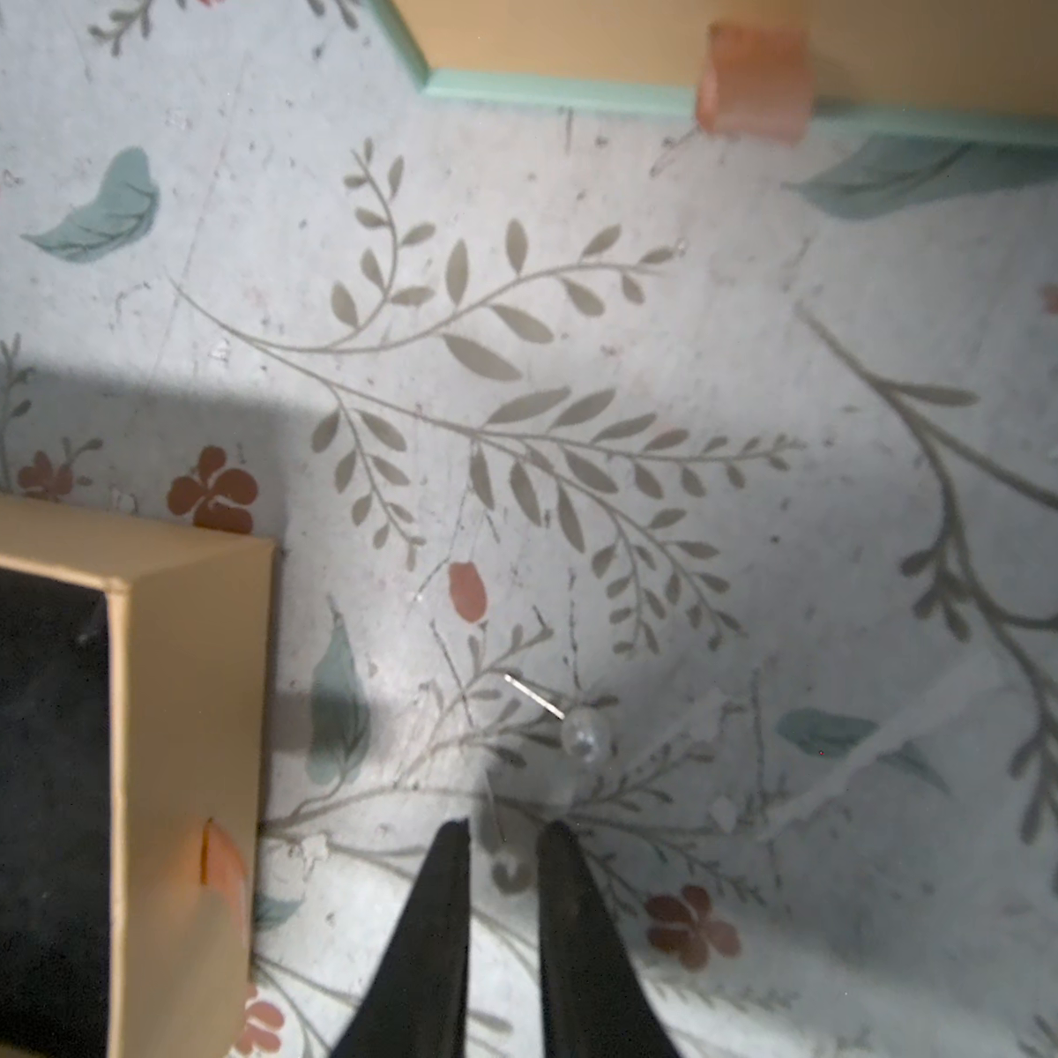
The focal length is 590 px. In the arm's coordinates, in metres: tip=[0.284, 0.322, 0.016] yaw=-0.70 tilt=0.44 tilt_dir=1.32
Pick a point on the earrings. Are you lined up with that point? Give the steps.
Earrings: at (505, 860)
Where the gripper would land: (520, 835)
Gap right in the image ≈ -0.003 m
Gap up in the image ≈ -0.005 m
Image right, in the arm's axes = (cos(yaw), sin(yaw)) = (cos(-0.70), sin(-0.70)) = (0.765, -0.644)
Image up, in the arm's axes = (-sin(yaw), cos(yaw)) = (0.644, 0.765)
Move = gap right × image right + gap up × image up = -0.003 × (0.765, -0.644) + (-0.005) × (0.644, 0.765) = (-0.006, -0.002) m
Target = tip + move = (0.284, 0.322) + (-0.006, -0.002) = (0.278, 0.320) m
Length of the move = √((-0.006)² + (-0.002)²) = 0.006 m
Lined up (within 0.02 m)? 0.006 < 0.02, so yes
